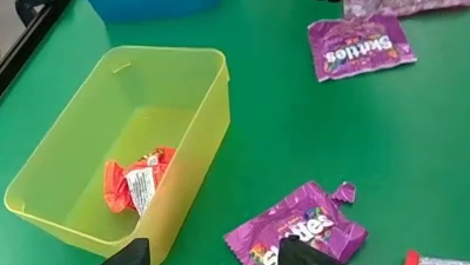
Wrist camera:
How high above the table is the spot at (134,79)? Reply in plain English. Measured up from the table, the spot at (134,79) is at 34 mm.
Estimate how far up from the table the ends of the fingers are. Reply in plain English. The fingertips are 159 mm off the table.
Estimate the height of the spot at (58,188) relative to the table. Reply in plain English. Measured up from the table, the spot at (58,188) is at 29 mm.
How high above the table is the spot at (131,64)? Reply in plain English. The spot at (131,64) is 49 mm above the table.
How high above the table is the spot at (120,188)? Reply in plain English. Relative to the table, the height of the spot at (120,188) is 27 mm.
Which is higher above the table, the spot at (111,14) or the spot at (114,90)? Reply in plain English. Of the spot at (111,14) and the spot at (114,90), the spot at (114,90) is higher.
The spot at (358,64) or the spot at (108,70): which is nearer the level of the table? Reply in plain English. The one that's lower is the spot at (358,64).
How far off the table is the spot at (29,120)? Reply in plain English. Relative to the table, the height of the spot at (29,120) is 0 mm.
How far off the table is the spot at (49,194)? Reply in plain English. The spot at (49,194) is 33 mm above the table.
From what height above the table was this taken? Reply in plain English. The lens's height over the table is 259 mm.
